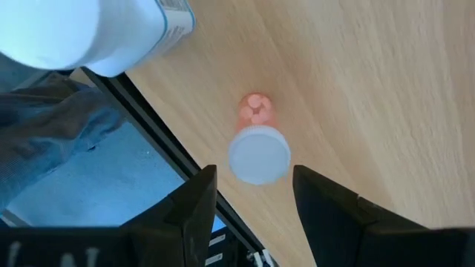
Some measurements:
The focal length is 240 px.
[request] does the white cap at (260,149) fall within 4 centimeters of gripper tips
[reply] Yep
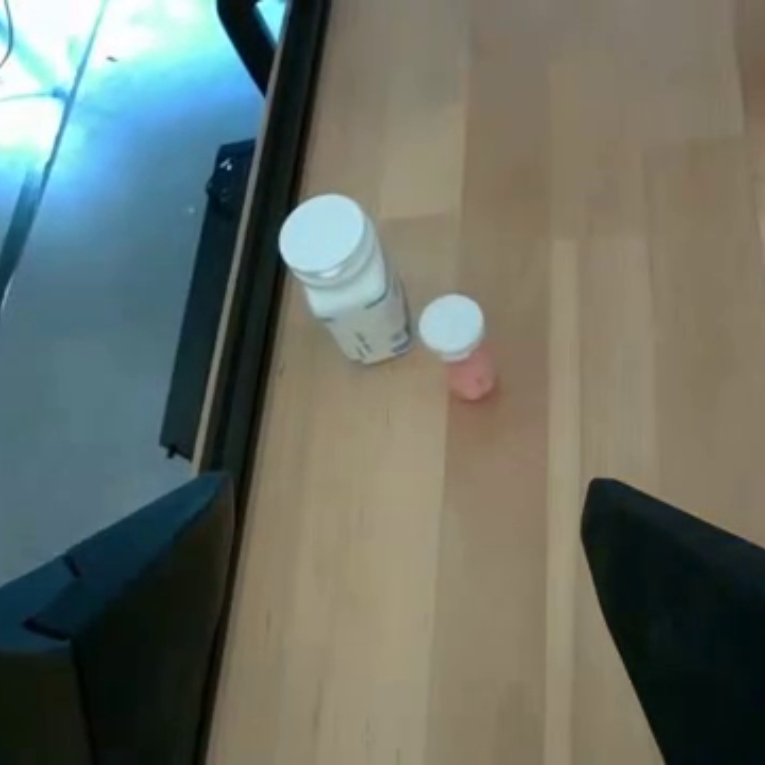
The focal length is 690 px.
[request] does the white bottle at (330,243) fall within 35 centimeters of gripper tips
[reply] Yep
